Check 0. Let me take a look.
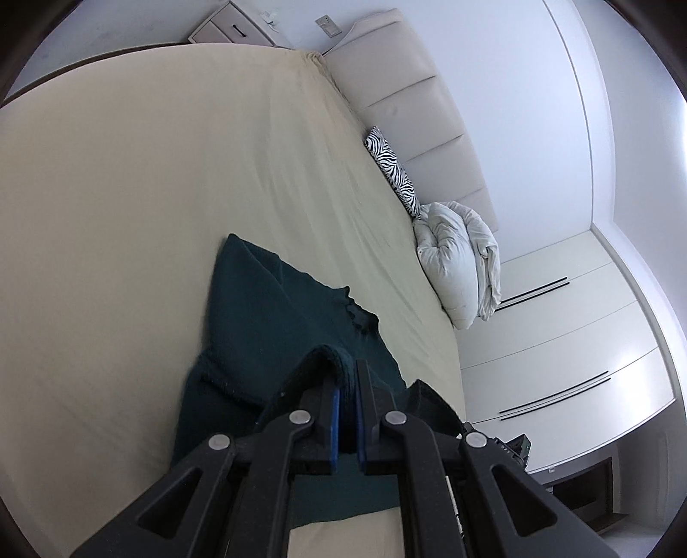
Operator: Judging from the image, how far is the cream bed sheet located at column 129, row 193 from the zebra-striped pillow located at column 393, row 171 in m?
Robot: 1.364 m.
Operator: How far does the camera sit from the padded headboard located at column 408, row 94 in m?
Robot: 1.216 m.
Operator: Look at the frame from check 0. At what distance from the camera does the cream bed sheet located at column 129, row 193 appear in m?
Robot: 0.150 m.
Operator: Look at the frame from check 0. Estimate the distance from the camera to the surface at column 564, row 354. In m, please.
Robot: 1.542 m.
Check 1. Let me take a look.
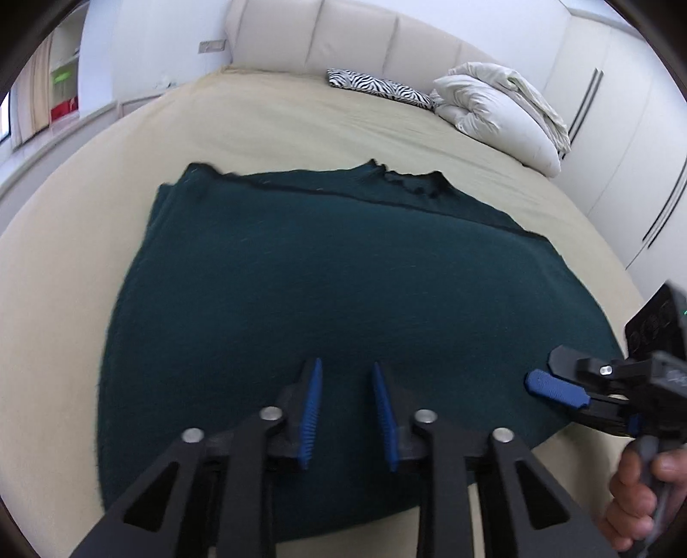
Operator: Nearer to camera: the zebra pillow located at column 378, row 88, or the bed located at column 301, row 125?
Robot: The bed.
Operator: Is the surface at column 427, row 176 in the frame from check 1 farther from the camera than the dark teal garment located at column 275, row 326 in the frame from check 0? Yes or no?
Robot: Yes.
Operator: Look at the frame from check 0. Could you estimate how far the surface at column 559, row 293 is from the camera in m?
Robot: 1.812 m.
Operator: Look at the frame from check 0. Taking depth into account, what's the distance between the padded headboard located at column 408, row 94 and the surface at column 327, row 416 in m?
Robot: 1.715 m.
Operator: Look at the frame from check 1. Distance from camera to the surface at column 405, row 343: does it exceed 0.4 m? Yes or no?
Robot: No.
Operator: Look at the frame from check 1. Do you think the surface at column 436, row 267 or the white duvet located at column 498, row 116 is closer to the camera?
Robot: The surface at column 436, row 267.
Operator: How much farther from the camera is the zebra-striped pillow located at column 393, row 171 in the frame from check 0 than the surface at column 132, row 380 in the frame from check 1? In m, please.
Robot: 1.212 m.
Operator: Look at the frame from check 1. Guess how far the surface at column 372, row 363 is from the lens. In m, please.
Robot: 0.140 m.
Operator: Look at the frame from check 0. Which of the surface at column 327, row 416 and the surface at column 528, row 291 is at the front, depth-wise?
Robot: The surface at column 327, row 416.
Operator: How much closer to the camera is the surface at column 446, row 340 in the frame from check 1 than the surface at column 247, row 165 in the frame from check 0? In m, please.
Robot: 0.149 m.
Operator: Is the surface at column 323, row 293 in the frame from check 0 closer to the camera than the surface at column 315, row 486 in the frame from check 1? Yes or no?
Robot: No.
